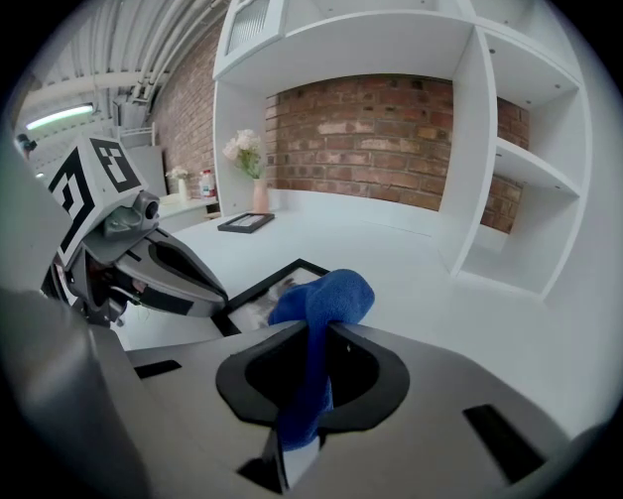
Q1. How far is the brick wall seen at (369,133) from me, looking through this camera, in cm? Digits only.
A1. 42.6

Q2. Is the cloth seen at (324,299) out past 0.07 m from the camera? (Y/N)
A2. Y

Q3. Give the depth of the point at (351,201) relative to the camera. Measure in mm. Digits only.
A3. 490

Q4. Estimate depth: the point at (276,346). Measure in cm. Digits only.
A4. 6.9

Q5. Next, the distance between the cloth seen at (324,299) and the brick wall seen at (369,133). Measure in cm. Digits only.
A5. 57.8

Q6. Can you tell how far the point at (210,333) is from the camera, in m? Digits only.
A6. 0.126

